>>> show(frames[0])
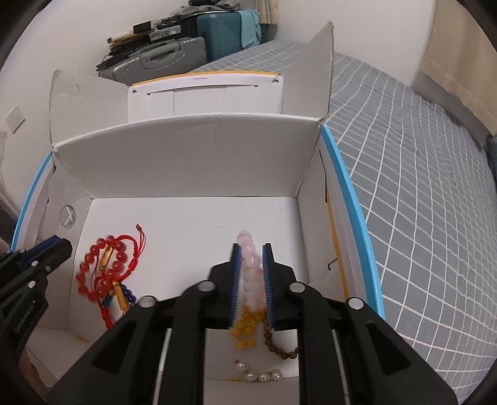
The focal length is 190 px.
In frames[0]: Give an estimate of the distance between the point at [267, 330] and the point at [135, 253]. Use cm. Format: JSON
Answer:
{"answer_cm": 17.6}
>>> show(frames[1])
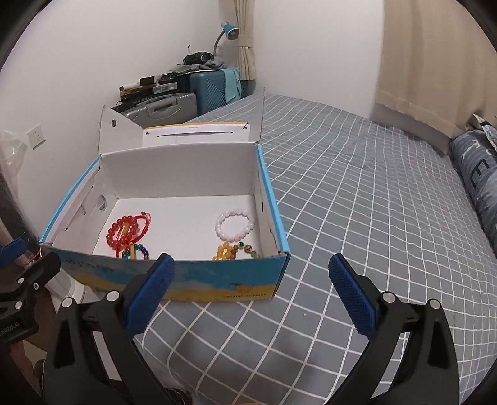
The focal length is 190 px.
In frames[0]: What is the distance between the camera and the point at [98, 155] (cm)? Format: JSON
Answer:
{"answer_cm": 16.5}
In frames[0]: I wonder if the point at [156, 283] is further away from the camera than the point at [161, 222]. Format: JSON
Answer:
{"answer": false}
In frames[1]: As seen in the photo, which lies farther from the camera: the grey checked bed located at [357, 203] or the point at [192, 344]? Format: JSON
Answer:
{"answer": "grey checked bed located at [357, 203]"}
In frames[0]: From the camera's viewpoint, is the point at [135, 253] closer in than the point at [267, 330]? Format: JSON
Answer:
{"answer": false}
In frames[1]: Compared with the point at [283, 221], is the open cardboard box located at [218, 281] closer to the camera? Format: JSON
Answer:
{"answer": true}
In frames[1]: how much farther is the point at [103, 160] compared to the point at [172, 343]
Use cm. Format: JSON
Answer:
{"answer_cm": 12.4}
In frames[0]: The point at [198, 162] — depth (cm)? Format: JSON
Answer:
{"answer_cm": 19.4}
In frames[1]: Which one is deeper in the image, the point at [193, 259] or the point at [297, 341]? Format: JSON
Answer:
{"answer": "point at [193, 259]"}
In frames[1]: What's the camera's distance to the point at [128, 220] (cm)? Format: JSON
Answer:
{"answer_cm": 30.8}
